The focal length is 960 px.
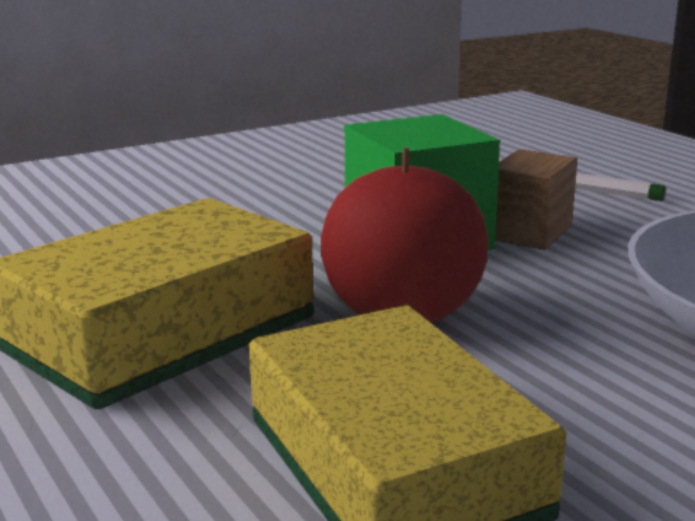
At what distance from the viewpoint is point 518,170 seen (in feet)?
1.616

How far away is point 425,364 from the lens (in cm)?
31.6

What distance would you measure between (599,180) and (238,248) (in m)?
0.276

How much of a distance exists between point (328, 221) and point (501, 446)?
157 millimetres

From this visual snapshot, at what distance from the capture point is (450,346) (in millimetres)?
328

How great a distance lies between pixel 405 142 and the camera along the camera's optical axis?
471 mm

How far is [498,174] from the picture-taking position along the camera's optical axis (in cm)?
48.3

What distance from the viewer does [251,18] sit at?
81.7 centimetres

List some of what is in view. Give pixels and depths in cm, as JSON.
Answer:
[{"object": "sponge", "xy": [150, 296], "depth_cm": 35.8}]

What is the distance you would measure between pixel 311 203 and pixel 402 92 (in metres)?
0.384

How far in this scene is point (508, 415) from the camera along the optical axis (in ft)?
0.936

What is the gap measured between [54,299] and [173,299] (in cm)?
4.2

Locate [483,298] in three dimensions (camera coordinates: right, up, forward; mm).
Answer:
(63, -18, 442)

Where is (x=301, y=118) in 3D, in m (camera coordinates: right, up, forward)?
(-0.042, 0.129, 0.873)

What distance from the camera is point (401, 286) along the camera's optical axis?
382 millimetres
